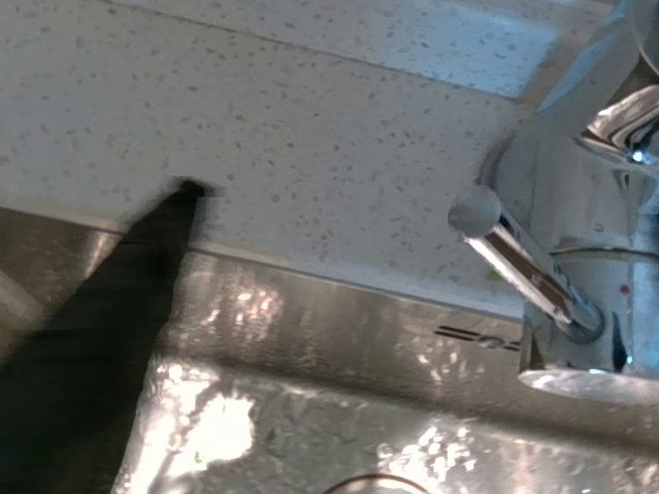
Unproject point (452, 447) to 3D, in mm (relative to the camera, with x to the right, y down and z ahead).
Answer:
(80, 130, 419)

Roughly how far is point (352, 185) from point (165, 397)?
0.774ft

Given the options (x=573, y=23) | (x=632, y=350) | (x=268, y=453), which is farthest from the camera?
(x=268, y=453)

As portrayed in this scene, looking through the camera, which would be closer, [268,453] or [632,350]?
[632,350]

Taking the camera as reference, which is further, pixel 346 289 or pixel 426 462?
pixel 426 462

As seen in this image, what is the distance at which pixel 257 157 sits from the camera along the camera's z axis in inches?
9.73

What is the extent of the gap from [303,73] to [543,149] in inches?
4.45

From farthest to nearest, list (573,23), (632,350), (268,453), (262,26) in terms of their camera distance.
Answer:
(268,453) → (262,26) → (573,23) → (632,350)

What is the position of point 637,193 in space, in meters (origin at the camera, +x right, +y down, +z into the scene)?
(0.077, -0.013, 0.160)

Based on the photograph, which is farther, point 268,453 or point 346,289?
point 268,453

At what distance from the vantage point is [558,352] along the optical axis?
0.517ft

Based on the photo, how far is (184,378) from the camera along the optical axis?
421 mm

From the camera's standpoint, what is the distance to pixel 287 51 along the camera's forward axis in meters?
0.260

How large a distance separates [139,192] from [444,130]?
0.117m

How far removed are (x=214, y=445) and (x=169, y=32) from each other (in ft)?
0.842

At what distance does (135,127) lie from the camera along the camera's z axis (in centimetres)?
24.7

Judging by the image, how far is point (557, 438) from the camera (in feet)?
1.385

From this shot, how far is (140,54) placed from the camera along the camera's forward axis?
0.255 metres

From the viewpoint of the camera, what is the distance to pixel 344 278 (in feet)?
0.777

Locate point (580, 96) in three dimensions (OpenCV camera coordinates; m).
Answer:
(0.064, -0.038, 0.165)

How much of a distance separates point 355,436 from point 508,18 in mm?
281

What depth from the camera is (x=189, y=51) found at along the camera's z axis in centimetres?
25.7

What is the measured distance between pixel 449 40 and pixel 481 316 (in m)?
0.103
